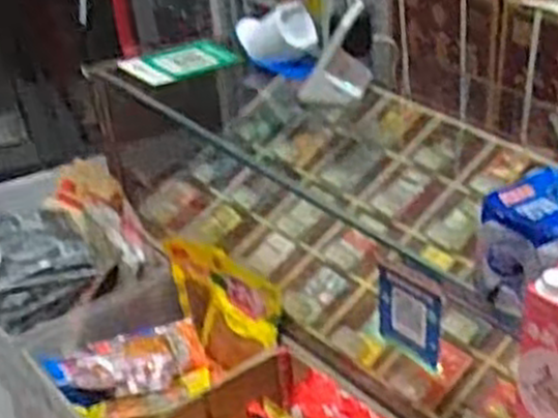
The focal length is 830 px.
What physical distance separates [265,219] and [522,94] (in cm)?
63.9

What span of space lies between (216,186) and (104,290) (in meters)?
0.287

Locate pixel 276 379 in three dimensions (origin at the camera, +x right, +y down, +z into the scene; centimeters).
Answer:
(-0.3, 27.4, 133.0)

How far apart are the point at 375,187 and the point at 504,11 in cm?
54.9

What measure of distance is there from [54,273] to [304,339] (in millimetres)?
475

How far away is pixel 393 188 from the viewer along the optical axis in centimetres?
140.4

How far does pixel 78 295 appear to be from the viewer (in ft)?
5.081

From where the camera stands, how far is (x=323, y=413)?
120.2 centimetres

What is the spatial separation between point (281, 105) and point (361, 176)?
0.875 feet

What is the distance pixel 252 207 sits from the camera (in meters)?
1.538

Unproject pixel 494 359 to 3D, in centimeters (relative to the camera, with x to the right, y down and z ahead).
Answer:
(30.3, 21.3, 113.0)

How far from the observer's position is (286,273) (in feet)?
4.628

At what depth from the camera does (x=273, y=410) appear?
1169mm

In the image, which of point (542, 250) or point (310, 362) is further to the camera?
point (310, 362)

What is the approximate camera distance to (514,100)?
68.76 inches

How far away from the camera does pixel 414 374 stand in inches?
45.58

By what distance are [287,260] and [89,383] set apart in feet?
1.208

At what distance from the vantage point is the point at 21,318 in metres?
1.519

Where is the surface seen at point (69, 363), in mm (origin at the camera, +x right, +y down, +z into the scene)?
(-330, 252, 1397)
